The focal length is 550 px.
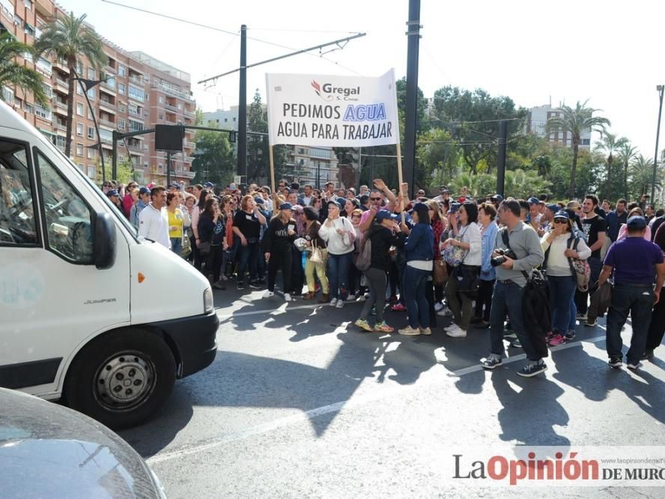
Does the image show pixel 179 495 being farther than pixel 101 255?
No

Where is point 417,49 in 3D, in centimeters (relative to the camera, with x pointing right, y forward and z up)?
(145, 950, 343)

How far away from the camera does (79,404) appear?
3961mm

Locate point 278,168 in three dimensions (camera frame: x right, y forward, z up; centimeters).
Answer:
(-750, 7649, 1122)

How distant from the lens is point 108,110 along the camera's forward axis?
251 ft

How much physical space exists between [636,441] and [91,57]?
129 feet

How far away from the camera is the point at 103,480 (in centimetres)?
171

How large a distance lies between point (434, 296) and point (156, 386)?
5.91 m

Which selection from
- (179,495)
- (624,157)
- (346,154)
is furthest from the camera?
(624,157)

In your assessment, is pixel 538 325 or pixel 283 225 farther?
pixel 283 225

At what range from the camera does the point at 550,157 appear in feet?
240

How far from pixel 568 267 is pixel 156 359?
5436mm

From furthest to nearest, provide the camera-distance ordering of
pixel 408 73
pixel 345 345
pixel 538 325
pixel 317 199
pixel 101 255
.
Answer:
pixel 317 199 → pixel 408 73 → pixel 345 345 → pixel 538 325 → pixel 101 255

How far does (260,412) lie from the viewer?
4568 mm

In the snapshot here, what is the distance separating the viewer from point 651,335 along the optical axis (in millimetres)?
6639

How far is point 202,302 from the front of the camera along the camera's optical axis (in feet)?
14.9

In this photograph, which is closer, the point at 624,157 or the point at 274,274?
the point at 274,274

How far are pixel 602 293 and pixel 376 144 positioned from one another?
438cm

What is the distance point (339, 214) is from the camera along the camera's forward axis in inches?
396

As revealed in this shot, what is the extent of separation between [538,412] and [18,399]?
161 inches

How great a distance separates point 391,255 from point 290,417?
15.2 feet

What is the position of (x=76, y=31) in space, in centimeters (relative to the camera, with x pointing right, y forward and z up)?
(-1641, 3542, 1401)

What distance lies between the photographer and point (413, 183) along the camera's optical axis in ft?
34.5
